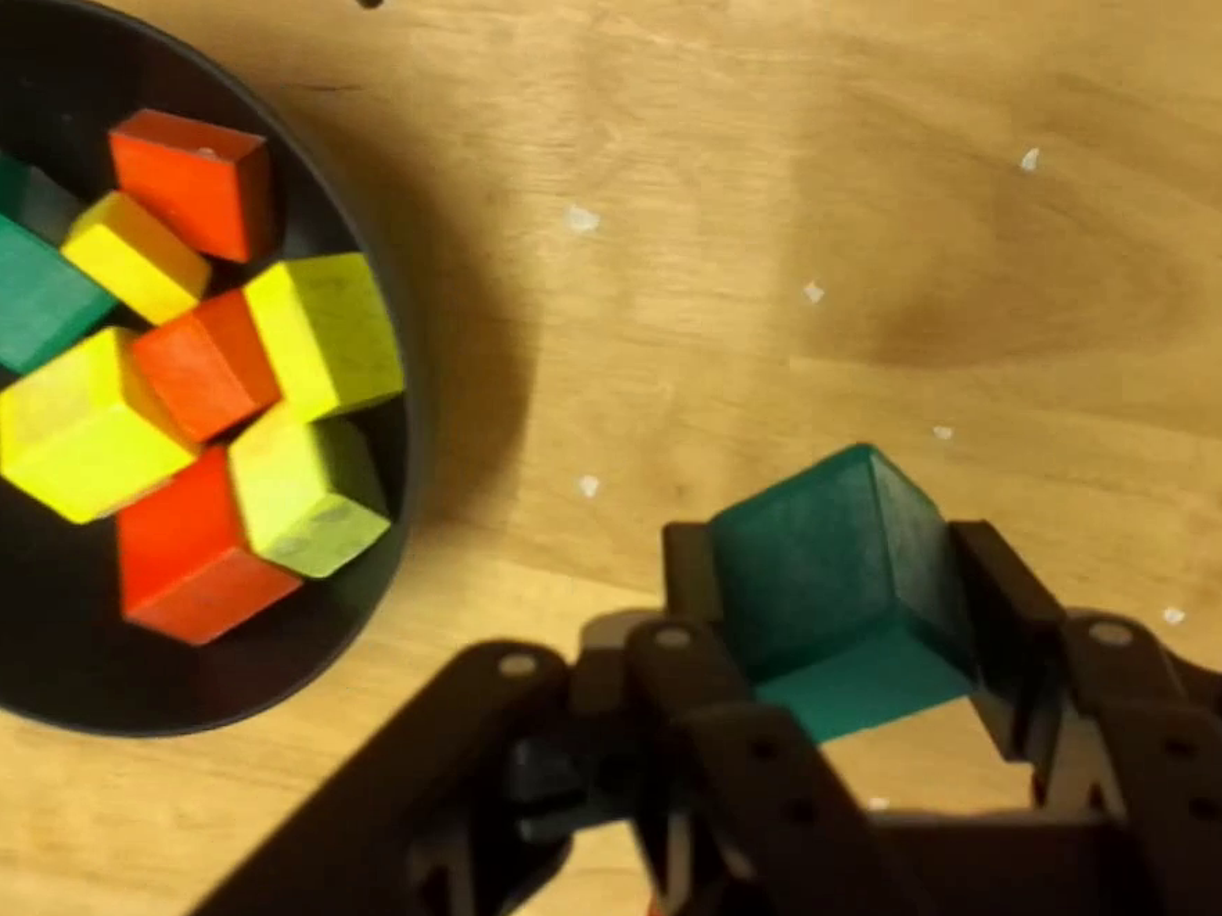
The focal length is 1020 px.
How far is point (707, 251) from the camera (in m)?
0.264
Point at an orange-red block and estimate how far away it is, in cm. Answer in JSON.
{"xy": [197, 584], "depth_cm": 26.8}
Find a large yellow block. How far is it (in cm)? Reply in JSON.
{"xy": [93, 448], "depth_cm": 26.2}
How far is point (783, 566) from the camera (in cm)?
15.5
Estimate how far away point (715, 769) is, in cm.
9.3
